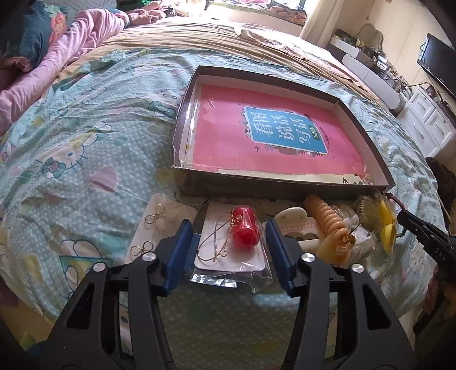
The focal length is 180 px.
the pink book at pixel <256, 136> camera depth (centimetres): 21.4
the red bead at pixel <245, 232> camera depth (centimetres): 9.9
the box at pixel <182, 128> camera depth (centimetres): 17.1
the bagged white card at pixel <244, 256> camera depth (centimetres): 9.6
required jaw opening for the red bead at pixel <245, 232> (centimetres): 1.8
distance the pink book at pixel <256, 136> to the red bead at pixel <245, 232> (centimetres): 14.6
